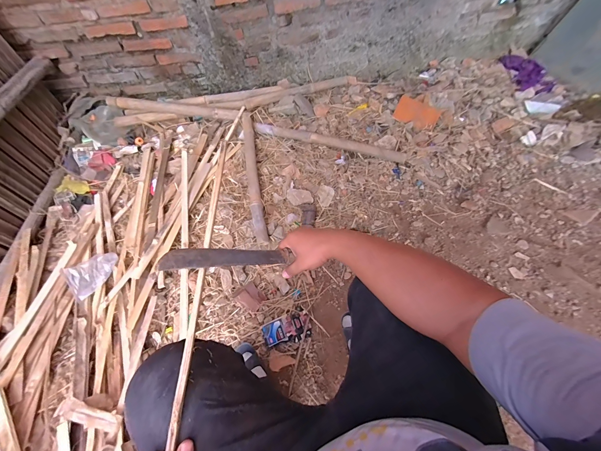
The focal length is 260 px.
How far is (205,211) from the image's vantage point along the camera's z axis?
1.02 m

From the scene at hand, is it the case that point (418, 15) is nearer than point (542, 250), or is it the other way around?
point (542, 250)

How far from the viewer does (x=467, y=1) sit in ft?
4.55

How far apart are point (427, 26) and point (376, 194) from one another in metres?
1.05

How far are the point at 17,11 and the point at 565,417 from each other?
190.7 centimetres

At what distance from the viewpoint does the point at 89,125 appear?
3.997ft

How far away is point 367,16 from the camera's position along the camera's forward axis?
4.240ft

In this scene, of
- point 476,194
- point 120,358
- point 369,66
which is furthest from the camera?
point 369,66

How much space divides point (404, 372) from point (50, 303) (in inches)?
40.33

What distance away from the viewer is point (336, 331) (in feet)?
2.65

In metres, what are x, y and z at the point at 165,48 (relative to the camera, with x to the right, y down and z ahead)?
(-0.625, -0.820, 1.216)

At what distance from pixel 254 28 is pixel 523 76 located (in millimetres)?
1449

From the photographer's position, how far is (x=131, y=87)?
1331mm

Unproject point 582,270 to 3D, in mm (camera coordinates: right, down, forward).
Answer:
(930, 150, 867)

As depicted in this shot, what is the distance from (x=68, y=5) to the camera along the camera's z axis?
41.62 inches

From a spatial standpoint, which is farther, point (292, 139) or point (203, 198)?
point (292, 139)

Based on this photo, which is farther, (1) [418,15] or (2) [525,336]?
(1) [418,15]

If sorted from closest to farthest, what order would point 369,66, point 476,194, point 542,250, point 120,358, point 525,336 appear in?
point 525,336, point 120,358, point 542,250, point 476,194, point 369,66

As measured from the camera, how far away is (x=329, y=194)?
105.0 cm

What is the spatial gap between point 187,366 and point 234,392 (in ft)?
0.27

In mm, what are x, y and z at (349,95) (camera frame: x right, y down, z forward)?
(258, -679, 1375)

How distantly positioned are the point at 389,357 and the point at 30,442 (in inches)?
35.68

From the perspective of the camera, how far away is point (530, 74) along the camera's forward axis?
4.625 feet
